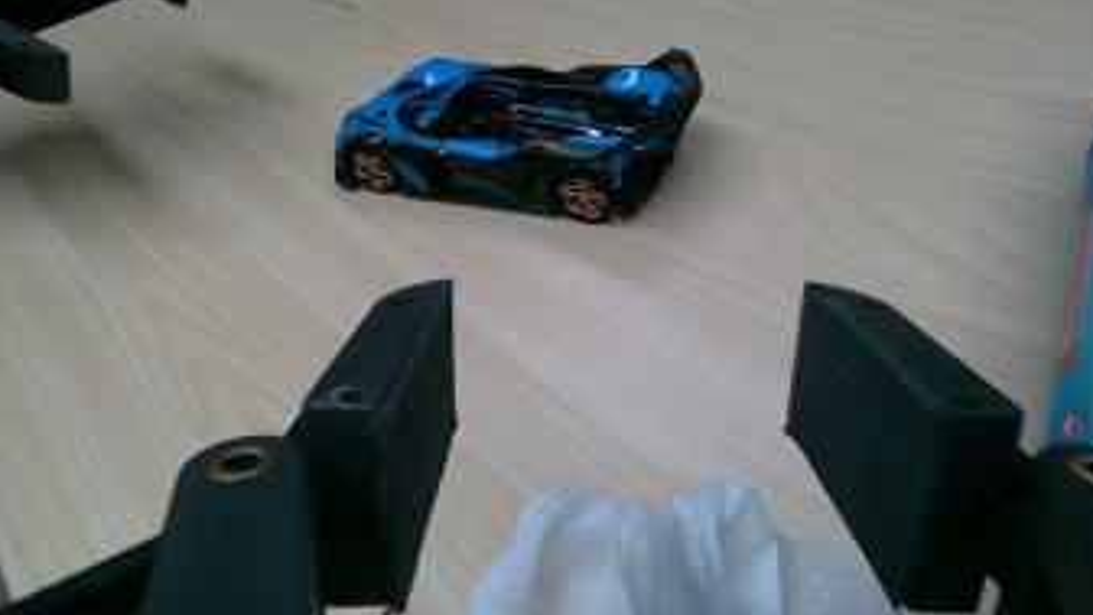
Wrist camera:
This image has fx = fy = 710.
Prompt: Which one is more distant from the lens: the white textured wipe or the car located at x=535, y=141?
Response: The farther one is the car.

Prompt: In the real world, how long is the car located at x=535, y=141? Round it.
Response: around 13 centimeters

